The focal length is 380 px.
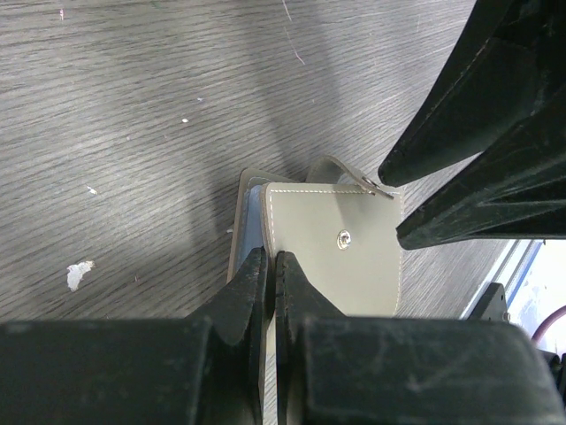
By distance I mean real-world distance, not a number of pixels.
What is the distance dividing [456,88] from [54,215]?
144 mm

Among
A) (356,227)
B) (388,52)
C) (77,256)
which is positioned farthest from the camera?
(388,52)

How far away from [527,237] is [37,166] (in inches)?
6.79

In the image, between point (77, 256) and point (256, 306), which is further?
point (77, 256)

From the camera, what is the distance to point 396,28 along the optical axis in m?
0.259

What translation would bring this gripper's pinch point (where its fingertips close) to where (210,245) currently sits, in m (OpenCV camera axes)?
(-0.024, -0.005, 0.008)

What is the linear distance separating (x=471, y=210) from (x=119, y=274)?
0.405 ft

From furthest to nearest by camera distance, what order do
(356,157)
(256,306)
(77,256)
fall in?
(356,157) → (77,256) → (256,306)

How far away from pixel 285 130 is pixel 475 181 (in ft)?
0.300

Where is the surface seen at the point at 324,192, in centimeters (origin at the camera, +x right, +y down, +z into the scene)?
(1.7, -0.8, 16.3)

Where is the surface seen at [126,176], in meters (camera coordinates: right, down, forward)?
(-0.054, -0.013, 0.132)

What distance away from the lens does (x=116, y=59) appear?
12.9cm

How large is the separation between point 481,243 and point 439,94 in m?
0.273

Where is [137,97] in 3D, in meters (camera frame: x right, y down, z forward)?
(-0.052, -0.041, 0.135)

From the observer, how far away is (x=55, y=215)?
116 mm

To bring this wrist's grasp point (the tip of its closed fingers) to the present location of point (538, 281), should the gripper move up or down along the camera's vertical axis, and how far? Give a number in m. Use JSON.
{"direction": "down", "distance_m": 0.072}

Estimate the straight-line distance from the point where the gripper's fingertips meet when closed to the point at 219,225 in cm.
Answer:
2.7

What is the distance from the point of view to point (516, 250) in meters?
0.453

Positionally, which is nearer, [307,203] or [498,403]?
[498,403]

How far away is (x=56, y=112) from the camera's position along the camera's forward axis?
117mm

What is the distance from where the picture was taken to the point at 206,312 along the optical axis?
0.279 ft

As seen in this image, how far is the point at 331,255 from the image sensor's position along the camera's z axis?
16.7 cm

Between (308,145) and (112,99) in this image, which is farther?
(308,145)

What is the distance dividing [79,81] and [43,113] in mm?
16

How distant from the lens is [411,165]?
0.552 ft

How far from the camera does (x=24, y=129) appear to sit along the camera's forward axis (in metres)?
0.111

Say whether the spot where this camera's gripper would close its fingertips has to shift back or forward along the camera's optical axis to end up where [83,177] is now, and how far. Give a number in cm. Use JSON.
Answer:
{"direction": "back", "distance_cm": 2.7}
